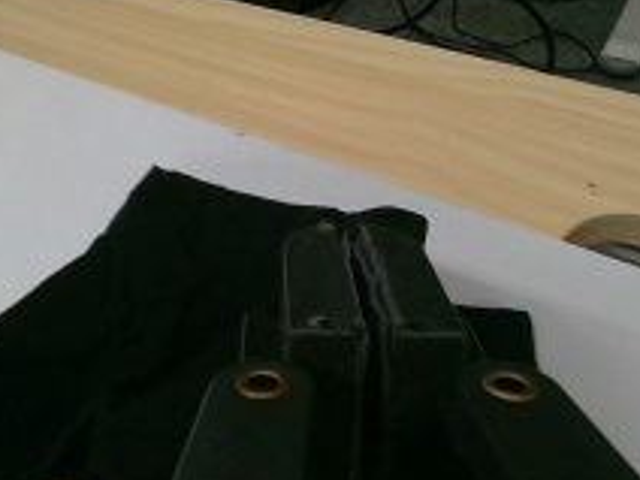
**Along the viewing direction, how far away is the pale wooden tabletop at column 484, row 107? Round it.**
28 centimetres

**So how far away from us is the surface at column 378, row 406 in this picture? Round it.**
8 centimetres

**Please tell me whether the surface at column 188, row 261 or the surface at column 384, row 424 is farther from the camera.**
the surface at column 188, row 261

